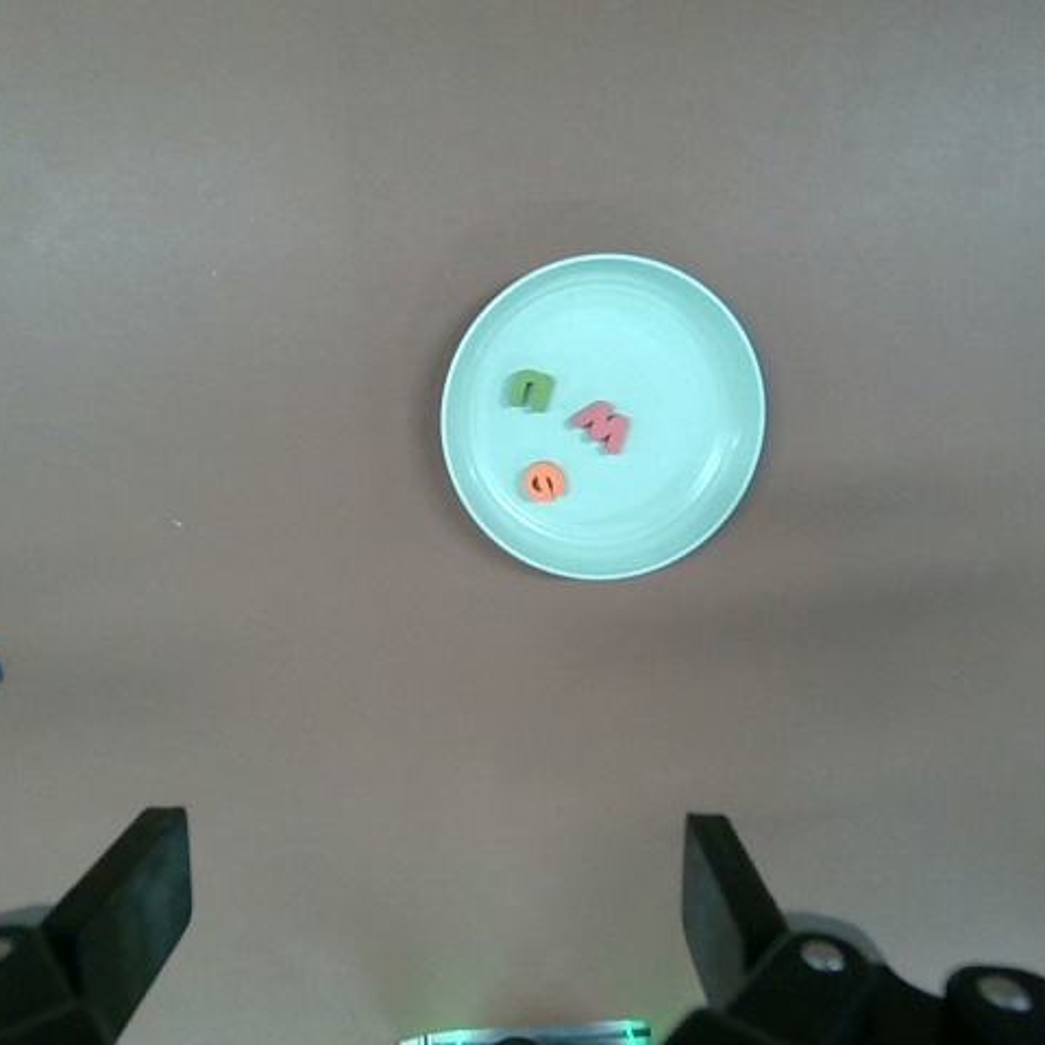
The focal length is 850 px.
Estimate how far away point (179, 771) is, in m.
0.59
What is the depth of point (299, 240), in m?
0.51
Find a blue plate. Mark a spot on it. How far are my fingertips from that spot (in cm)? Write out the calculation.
Where the fingertips would meet: at (444, 832), depth ≈ 16.4 cm
Blue plate: at (628, 336), depth ≈ 51.9 cm
Ahead = object depth - fingertip depth = 51.9 - 16.4 = 35.5 cm
Right of the fingertips ≈ 9.0 cm
Down from the fingertips ≈ -17.7 cm
Straight-line distance = √(ahead² + right² + down²) = √(35.5² + 9.0² + (-17.7)²) = 40.7 cm
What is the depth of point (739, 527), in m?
0.56
